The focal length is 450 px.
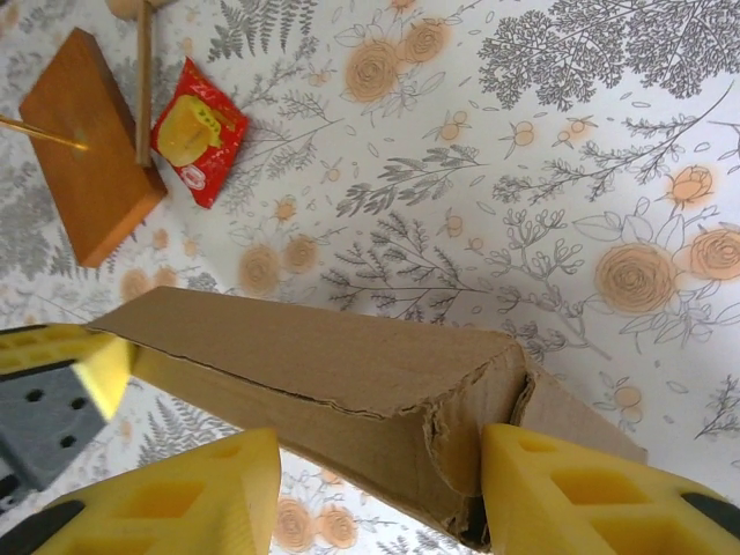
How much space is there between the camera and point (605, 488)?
0.071 m

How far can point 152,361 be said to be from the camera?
0.201 metres

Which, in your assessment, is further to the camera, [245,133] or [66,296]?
[66,296]

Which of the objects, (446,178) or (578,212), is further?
(446,178)

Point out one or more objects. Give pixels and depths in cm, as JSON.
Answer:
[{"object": "small red packet", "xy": [199, 131], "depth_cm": 37.4}, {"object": "wooden board", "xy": [93, 145], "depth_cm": 42.6}]

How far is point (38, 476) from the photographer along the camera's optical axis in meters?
0.184

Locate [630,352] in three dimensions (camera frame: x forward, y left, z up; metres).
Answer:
(0.247, -0.142, -0.041)

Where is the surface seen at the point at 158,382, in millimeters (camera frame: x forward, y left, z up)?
(201, 96, -47)

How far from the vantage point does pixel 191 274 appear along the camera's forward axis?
0.390 metres

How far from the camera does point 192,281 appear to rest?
1.277 feet

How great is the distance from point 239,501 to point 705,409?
25.4 cm

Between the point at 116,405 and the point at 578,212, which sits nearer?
the point at 116,405

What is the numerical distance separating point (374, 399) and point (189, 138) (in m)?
0.347

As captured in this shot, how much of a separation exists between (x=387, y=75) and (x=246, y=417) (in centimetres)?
25.9

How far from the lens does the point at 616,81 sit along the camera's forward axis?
25.4 cm

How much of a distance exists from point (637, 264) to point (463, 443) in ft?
0.671

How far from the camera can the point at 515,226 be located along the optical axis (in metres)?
0.275

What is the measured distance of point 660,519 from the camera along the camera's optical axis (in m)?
0.058
